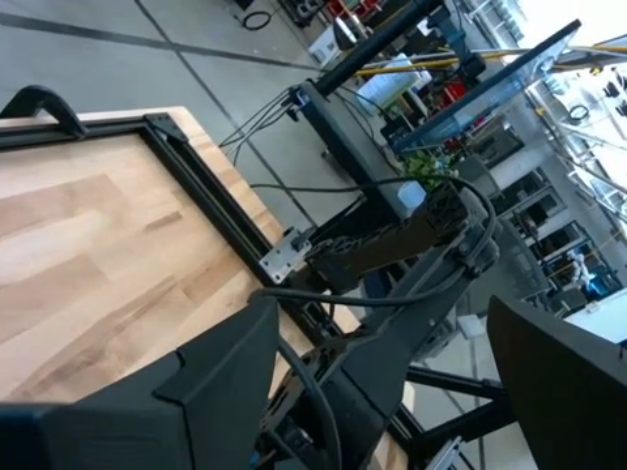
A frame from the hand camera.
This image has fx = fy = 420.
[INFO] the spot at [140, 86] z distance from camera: 241 cm
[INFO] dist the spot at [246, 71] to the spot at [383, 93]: 272 cm
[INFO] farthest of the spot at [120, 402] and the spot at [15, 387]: The spot at [15, 387]
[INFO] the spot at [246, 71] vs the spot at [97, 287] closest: The spot at [97, 287]
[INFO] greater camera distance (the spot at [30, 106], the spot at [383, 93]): The spot at [383, 93]
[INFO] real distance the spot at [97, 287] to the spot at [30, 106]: 25 cm
